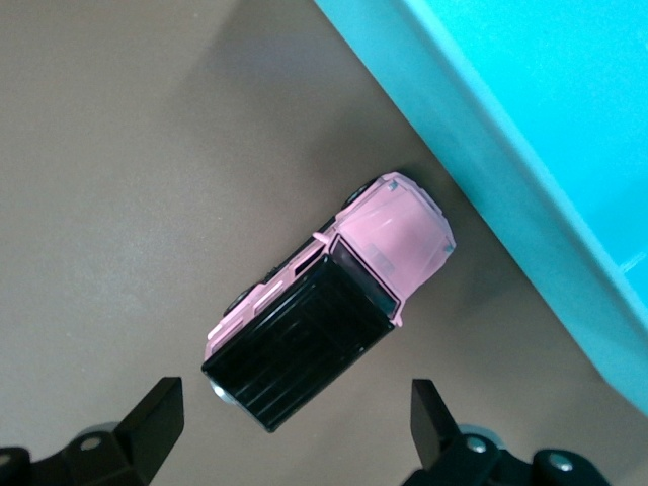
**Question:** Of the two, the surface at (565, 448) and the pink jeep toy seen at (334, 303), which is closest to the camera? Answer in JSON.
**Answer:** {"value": "pink jeep toy seen at (334, 303)"}

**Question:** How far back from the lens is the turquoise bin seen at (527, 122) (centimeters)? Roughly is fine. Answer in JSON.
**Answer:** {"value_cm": 19}

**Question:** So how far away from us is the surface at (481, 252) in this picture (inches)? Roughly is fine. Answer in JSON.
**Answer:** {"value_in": 8}

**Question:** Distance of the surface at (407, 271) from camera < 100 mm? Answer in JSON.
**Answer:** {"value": false}

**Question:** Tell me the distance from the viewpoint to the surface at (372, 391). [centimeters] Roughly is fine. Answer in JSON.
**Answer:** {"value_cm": 22}

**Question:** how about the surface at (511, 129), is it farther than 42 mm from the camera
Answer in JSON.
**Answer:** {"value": true}

